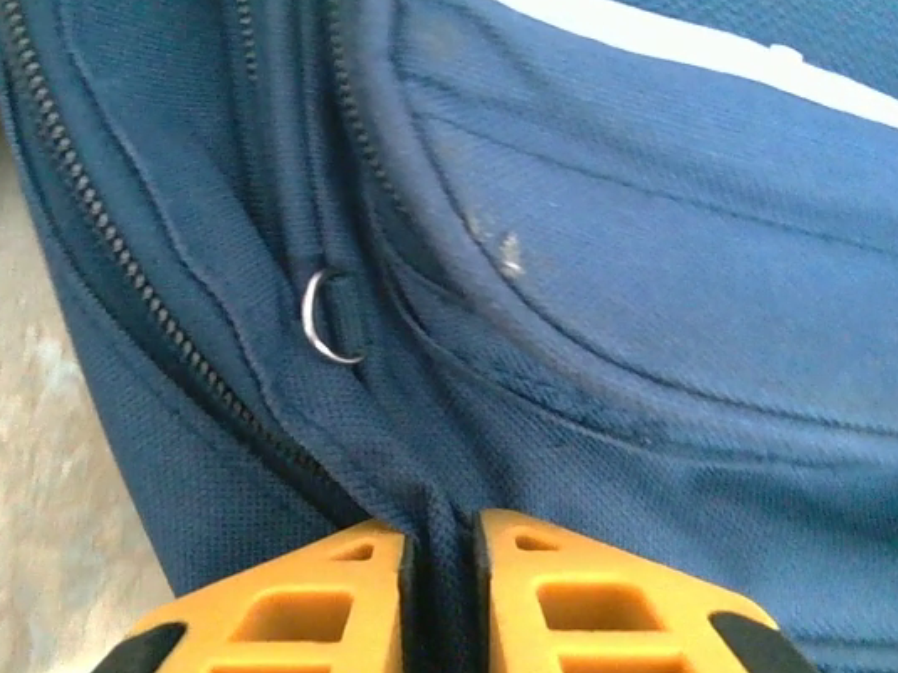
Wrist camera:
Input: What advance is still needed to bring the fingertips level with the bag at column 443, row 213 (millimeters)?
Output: 26 mm
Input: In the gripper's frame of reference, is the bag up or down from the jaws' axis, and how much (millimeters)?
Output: up: 40 mm
